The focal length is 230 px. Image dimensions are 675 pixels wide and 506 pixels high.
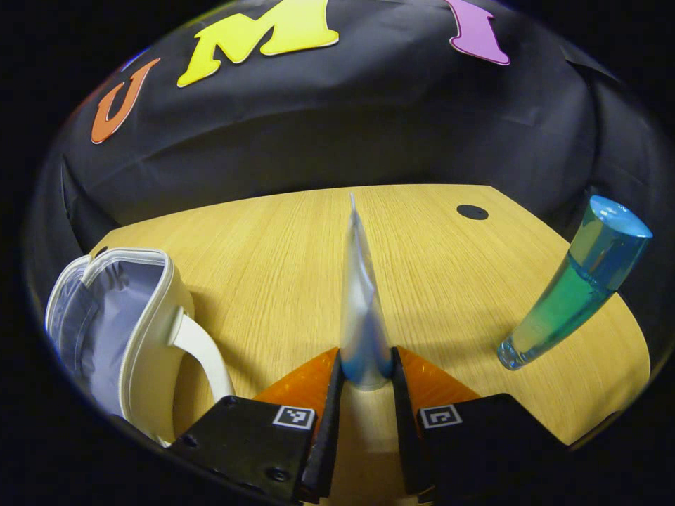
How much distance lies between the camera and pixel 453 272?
0.197m

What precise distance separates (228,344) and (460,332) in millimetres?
189

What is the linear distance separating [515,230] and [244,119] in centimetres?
48.3

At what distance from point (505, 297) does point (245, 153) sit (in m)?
0.453

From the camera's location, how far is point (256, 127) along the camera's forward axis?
313 millimetres

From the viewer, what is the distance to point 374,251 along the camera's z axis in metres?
0.235

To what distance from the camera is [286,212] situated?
33.8 cm

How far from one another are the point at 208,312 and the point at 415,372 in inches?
7.64

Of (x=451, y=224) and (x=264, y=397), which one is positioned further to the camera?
(x=451, y=224)

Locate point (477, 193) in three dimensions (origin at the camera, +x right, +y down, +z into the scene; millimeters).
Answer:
(258, -130, 345)

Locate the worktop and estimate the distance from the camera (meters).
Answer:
(444, 281), 0.188 meters

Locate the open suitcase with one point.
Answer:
(124,316)

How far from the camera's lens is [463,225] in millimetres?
263

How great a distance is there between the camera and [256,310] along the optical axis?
18.5 cm

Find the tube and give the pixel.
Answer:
[361,295]

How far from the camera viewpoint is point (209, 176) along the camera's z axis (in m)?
0.370

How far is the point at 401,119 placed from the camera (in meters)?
0.302

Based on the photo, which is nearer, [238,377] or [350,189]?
[238,377]

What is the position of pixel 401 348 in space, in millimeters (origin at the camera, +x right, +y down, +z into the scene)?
(40, 71, 129)

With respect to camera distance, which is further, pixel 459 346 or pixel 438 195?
pixel 438 195
